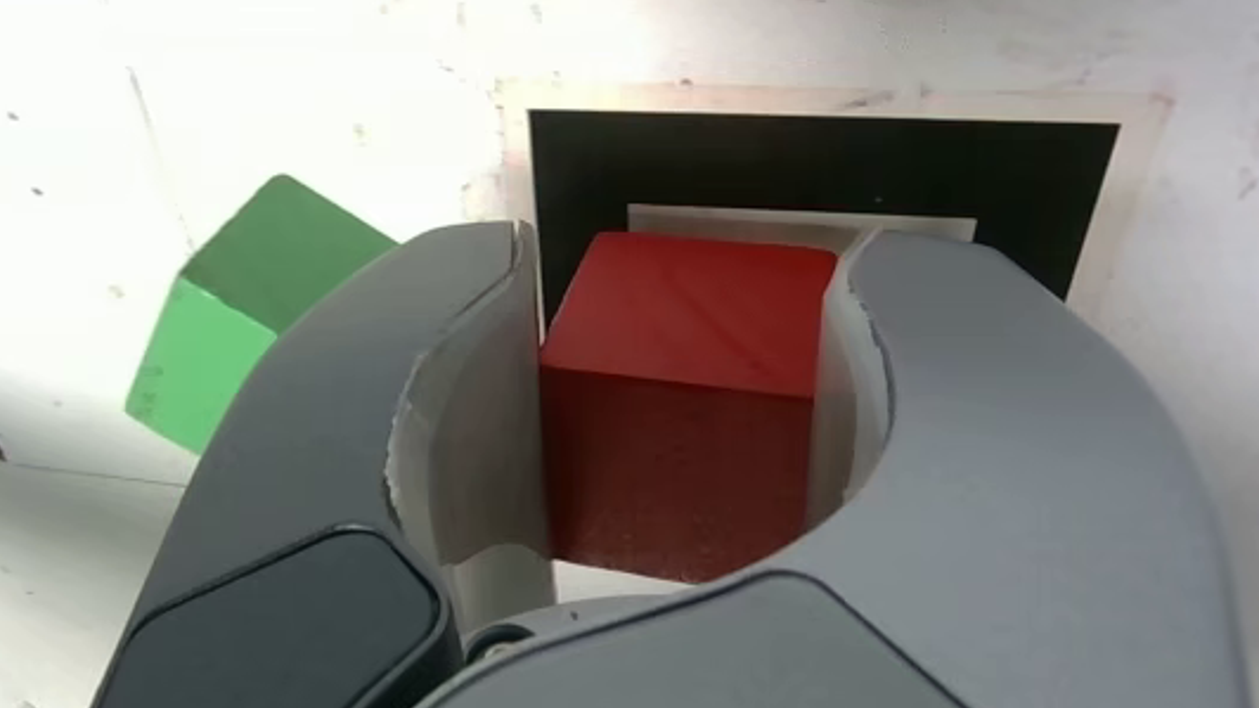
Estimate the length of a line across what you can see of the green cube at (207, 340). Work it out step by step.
Actual size ≈ 5.5 cm
Edge pixels: (136, 417), (334, 207)
Size in the image = sqrt((334 - 136)^2 + (417 - 207)^2) = 289 px
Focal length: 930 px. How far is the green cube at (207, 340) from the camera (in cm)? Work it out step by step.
Depth = focal length * actual size / size in the image = 930 * 5.5 / 289 = 17.7 cm
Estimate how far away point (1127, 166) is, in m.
0.151
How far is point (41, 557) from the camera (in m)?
0.287
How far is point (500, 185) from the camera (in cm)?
17.8
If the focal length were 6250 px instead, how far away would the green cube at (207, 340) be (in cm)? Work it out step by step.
Depth = focal length * actual size / size in the image = 6250 * 5.5 / 289 = 118.9 cm
